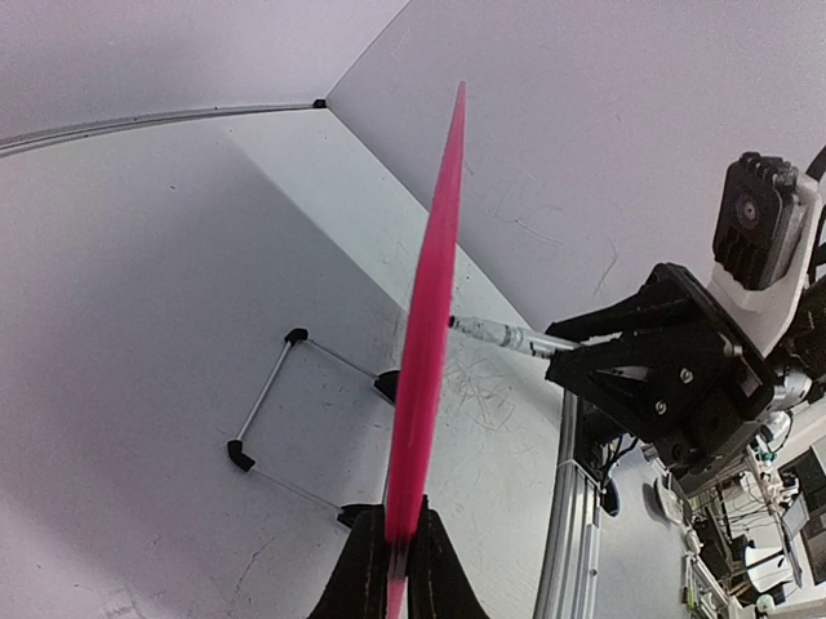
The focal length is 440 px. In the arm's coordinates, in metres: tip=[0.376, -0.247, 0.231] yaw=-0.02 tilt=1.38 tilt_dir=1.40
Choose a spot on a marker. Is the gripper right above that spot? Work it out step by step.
Marker: pixel (514, 338)
Spot straight below the gripper: (175, 600)
Offset right in the image ~ 0.042 m
Offset up in the image ~ 0.079 m
Image right, in the arm's axes = (cos(yaw), sin(yaw)) = (cos(-0.02), sin(-0.02)) = (1.000, -0.020)
Image up, in the arm's axes = (-sin(yaw), cos(yaw)) = (0.020, 1.000)
Move = offset right * image right + offset up * image up = 0.042 * (1.000, -0.020) + 0.079 * (0.020, 1.000) = (0.044, 0.078) m
Target = tip + move = (0.376, -0.247) + (0.044, 0.078) = (0.420, -0.169) m
Distance to move = sqrt(0.044**2 + 0.078**2) = 0.090 m
Lined up (within 0.02 m)? 0.090 >= 0.02, so no
